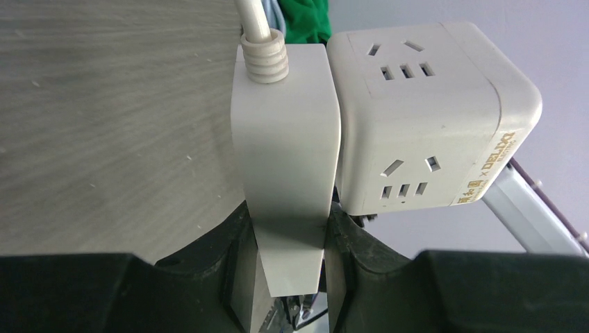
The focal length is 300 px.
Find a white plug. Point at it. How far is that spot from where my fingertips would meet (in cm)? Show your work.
Where the fingertips would meet: at (289, 204), depth ≈ 14.9 cm
White plug: at (440, 103), depth ≈ 8.7 cm
Forward = object depth − fingertip depth = 8.7 − 14.9 = -6.2 cm
Right of the fingertips ≈ 4.5 cm
Down from the fingertips ≈ -3.7 cm
Distance = √(forward² + right² + down²) = √((-6.2)² + 4.5² + (-3.7)²) = 8.5 cm
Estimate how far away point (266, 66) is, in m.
0.086
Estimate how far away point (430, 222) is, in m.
0.793
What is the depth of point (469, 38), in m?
0.104
